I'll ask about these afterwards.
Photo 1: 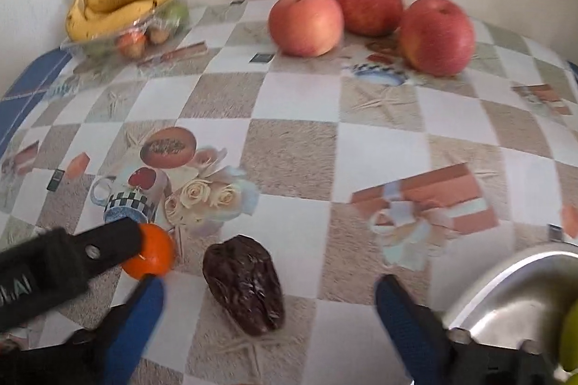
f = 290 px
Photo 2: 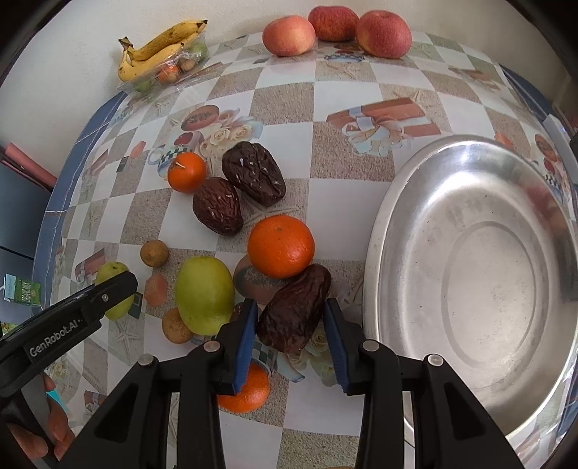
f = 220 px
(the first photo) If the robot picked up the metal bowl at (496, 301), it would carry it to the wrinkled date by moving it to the left in the frame.
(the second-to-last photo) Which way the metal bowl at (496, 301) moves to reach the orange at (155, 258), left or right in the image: left.
